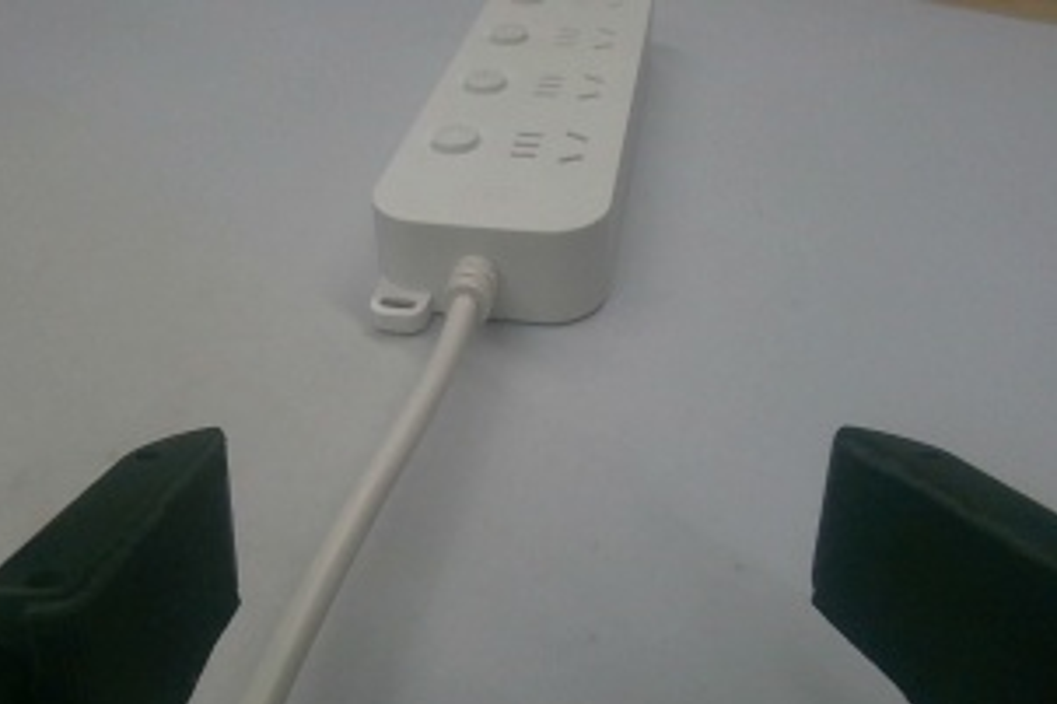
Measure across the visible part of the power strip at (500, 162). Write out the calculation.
Physical size ≈ 6.9 cm
Endpoints: (399, 148), (624, 181)
Size in pixels = √((624 − 399)² + (181 − 148)²) = 227 px
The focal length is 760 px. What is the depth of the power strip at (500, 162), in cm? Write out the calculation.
Distance = focal length × physical size ÷ size in pixels = 760 × 6.9 ÷ 227 = 23.1 cm
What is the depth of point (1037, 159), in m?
0.266
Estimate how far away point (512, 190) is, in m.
0.210
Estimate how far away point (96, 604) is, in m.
0.065
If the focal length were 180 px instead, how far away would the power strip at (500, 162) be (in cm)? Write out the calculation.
Distance = focal length × physical size ÷ size in pixels = 180 × 6.9 ÷ 227 = 5.5 cm
